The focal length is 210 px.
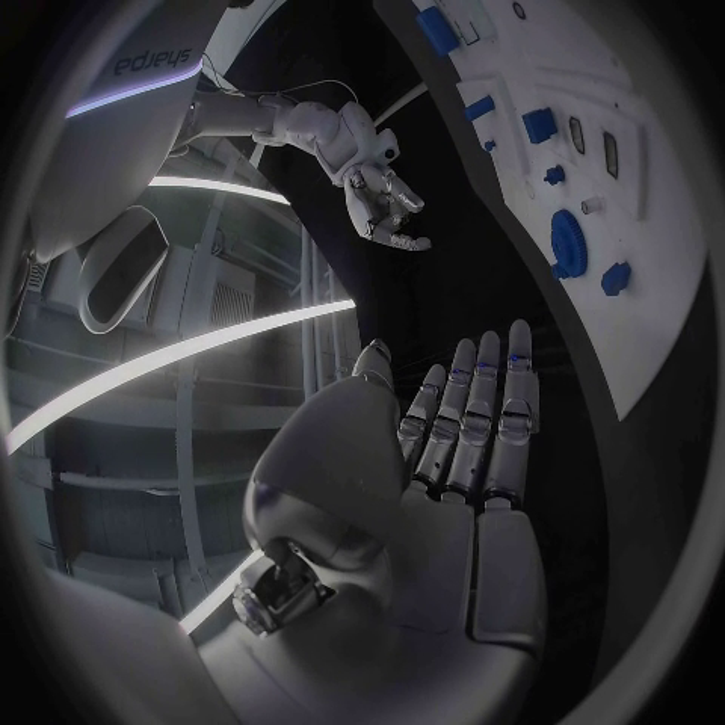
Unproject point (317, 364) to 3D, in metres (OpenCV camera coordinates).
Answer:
(-0.578, 0.003, 2.376)

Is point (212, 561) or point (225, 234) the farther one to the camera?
point (225, 234)

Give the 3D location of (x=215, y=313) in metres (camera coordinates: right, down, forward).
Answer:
(-1.763, -0.474, 1.984)

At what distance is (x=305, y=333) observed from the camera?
7.710 feet

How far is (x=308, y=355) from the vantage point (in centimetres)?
230.8

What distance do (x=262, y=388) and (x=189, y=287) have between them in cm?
125.7

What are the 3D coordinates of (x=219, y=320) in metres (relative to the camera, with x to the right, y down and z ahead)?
(-1.710, -0.404, 2.013)

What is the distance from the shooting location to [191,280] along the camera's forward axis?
173.8 cm

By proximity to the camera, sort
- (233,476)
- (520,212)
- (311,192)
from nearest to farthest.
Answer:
(520,212) < (311,192) < (233,476)

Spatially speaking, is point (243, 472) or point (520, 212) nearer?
point (520, 212)

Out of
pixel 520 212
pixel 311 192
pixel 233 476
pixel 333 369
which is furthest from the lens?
pixel 333 369

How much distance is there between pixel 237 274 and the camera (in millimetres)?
2273

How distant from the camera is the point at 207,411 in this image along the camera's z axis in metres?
1.522

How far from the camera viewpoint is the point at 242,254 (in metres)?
2.329

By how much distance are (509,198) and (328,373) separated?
235.8 cm

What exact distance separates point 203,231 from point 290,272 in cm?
133.3

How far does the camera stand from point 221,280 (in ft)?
6.856

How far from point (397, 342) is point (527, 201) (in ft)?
3.562

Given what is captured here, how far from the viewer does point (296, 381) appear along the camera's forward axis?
238.2cm

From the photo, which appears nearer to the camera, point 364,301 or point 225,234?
point 364,301

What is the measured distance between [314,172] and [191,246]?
1880mm

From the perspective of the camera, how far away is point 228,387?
180.5cm

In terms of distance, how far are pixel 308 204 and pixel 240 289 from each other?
1608mm
